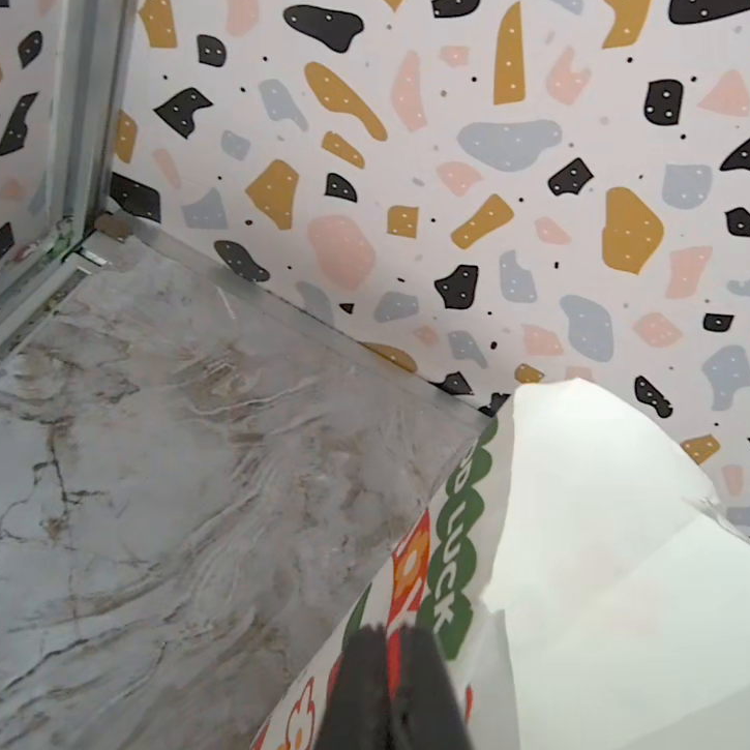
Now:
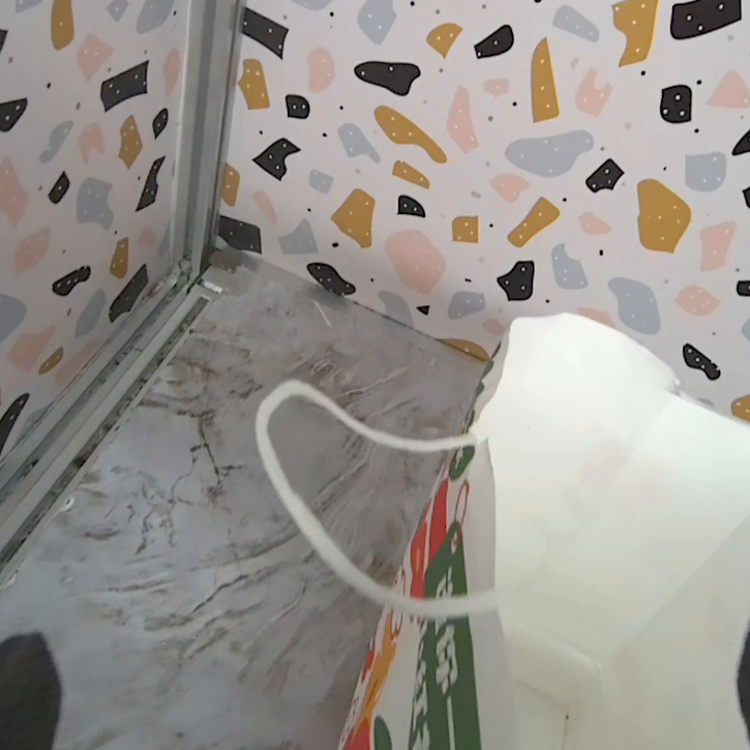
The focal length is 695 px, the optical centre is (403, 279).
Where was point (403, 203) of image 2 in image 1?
[333, 182]
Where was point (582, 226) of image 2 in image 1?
[538, 232]
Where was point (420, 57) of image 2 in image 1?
[365, 7]
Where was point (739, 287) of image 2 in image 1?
[706, 320]
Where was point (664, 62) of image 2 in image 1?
[656, 50]
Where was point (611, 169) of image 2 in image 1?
[579, 170]
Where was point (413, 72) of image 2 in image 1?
[354, 25]
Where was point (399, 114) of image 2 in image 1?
[335, 75]
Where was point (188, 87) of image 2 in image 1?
[72, 8]
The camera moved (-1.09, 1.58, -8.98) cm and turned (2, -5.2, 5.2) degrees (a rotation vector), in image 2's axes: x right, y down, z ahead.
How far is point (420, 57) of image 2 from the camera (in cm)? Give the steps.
In image 1: (365, 7)
Lens distortion: small, but non-square pixels can throw off triangulation
Depth ≈ 51.6 cm
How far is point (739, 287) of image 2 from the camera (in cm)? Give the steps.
In image 1: (706, 320)
Lens distortion: small
Corrected for the turn = (706, 320) rotated by (-2, 5.2, -5.2) degrees = (789, 315)
Disparity in x = 789 - 739 = 50 px
Pixels from centre = 789 - 403 = 386 px
Depth = (focal length · move right - pixels from centre · move ahead) / disparity = (695 · (-1.09) - 386 · (-8.98)) / 50 = (-757.55 - (-3466.28)) / 50 = 2708.73 / 50 = 54.2 cm
